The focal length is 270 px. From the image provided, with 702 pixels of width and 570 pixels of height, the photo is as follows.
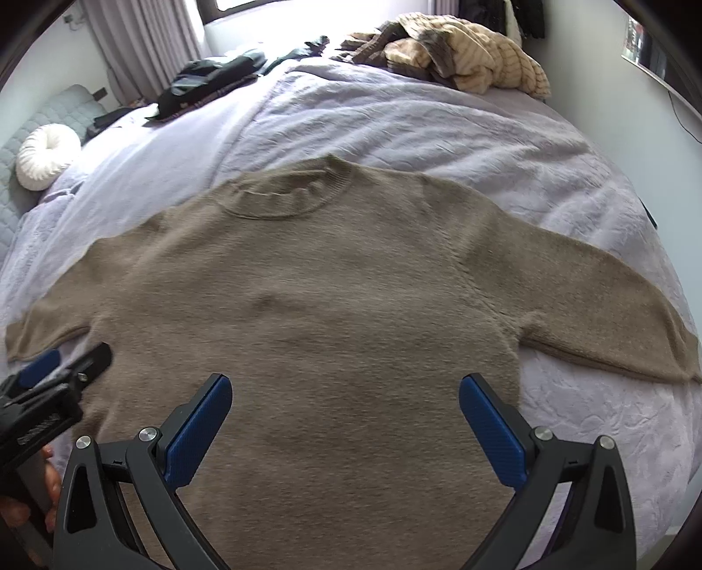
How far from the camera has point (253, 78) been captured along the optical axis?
0.531 meters

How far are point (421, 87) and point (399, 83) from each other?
1.72 inches

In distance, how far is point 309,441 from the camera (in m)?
0.151

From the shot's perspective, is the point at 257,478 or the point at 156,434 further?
the point at 257,478

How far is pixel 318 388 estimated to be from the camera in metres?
0.170

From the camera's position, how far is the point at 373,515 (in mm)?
121

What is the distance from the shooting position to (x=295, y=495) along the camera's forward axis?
5.19 inches

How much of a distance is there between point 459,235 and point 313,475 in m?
0.222

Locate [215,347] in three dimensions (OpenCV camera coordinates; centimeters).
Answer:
(-10.3, 4.0, 19.2)

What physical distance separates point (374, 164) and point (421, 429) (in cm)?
26.9

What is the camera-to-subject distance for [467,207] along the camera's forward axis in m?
0.234

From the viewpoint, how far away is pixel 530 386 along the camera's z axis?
151 millimetres

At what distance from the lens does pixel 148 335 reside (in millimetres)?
199

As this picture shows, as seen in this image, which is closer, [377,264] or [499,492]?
[499,492]

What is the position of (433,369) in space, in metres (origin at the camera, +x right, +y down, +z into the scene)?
(0.059, 0.048, 0.167)

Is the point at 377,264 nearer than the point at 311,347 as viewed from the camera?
No

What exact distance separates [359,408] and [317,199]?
0.661 ft

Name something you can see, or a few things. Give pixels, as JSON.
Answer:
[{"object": "wall", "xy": [614, 66]}]
